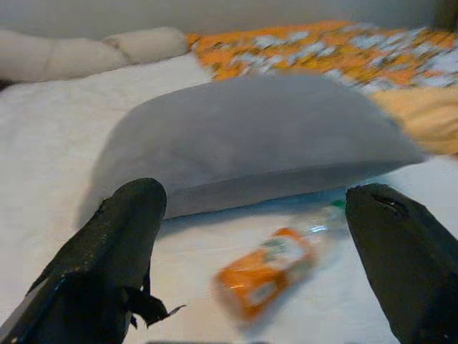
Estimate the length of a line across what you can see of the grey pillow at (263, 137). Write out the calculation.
Real size: about 35.7 cm
Opposite edges: (95, 169), (385, 114)
Apparent size = sqrt((385 - 95)^2 + (169 - 114)^2) = 295 px
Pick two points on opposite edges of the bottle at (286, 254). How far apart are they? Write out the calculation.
Real size: about 5.0 cm
Opposite edges: (272, 235), (303, 278)
Apparent size = sqrt((303 - 272)^2 + (278 - 235)^2) = 53 px
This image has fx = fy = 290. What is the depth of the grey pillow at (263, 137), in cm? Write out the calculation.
Distance from the camera = focal length * real size / apparent size = 290 * 35.7 / 295 = 35.1 cm
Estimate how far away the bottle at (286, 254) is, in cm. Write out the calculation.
Distance from the camera = focal length * real size / apparent size = 290 * 5.0 / 53 = 27.4 cm
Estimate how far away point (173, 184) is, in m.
0.322
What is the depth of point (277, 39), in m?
1.101
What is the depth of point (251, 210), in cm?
38.5
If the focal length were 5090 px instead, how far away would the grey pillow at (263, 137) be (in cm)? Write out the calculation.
Distance from the camera = focal length * real size / apparent size = 5090 * 35.7 / 295 = 616.0 cm
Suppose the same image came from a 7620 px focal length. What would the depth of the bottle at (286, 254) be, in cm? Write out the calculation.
Distance from the camera = focal length * real size / apparent size = 7620 * 5.0 / 53 = 718.9 cm
